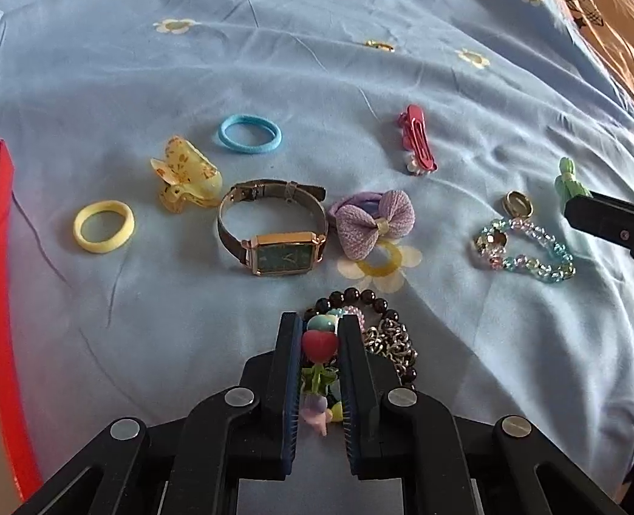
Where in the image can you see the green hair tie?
(567,180)

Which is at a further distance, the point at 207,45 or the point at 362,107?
the point at 207,45

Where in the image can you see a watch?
(273, 231)

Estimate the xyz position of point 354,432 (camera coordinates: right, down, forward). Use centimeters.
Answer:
(0.8, 3.8, 7.4)

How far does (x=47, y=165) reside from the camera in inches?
8.20

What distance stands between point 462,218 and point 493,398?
115 millimetres

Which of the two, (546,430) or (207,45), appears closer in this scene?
(546,430)

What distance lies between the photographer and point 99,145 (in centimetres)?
22.2

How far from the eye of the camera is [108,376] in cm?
14.2

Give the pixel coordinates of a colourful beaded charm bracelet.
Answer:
(319, 345)

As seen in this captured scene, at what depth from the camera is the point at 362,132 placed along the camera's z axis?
0.834 feet

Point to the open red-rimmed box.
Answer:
(3,207)

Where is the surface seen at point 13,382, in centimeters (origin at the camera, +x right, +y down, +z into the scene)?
(-13.9, 6.1, 12.3)

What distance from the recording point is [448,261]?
0.202 meters

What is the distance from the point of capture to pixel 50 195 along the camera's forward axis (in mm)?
195

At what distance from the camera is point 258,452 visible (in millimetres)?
67

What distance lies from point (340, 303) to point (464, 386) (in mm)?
72

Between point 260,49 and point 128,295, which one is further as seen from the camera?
point 260,49

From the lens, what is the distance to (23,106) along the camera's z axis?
21.7 centimetres

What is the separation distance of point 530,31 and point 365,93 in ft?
1.472

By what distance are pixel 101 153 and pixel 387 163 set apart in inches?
7.76
